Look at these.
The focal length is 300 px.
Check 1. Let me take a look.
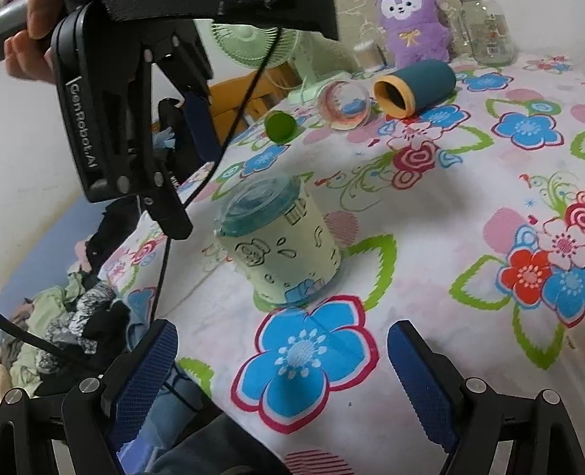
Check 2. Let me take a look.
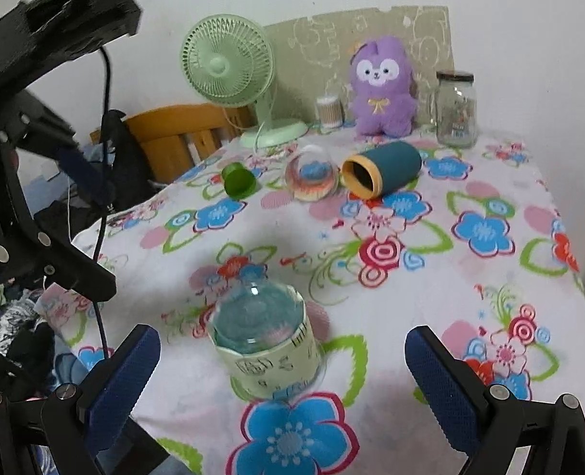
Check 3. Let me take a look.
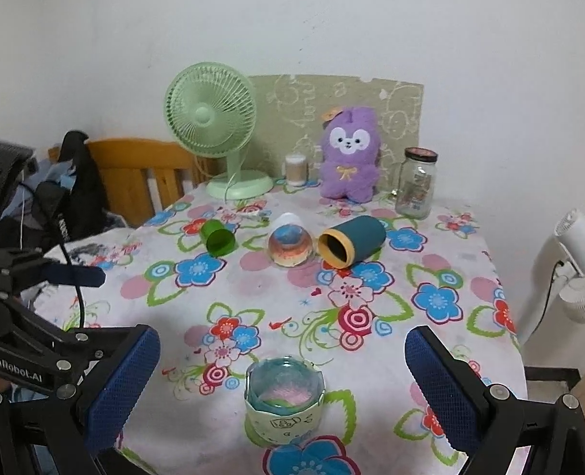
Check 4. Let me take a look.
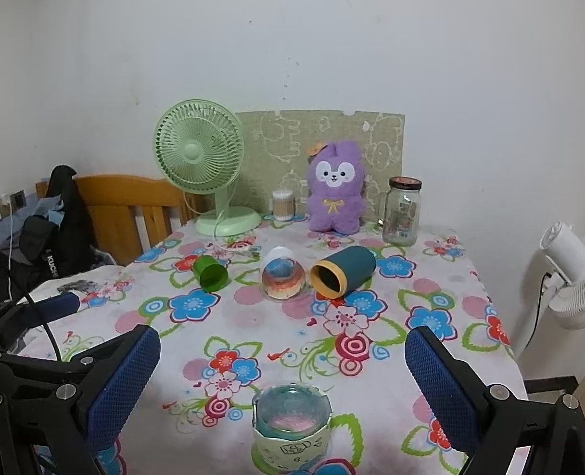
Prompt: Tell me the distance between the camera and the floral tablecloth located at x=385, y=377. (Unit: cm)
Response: 30.8 centimetres.

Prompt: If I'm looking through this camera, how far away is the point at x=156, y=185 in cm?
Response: 86.0 centimetres.

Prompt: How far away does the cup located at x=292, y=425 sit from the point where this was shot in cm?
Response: 19.3 centimetres.

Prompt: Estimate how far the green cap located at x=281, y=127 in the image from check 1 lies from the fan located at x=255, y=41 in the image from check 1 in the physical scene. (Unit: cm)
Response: 25.5 centimetres.

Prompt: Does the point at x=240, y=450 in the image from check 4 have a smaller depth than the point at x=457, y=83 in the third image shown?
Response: Yes.

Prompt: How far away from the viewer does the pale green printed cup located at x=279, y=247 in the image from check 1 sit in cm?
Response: 16.6 centimetres.

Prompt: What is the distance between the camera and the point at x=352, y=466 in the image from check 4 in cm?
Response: 20.8 centimetres.

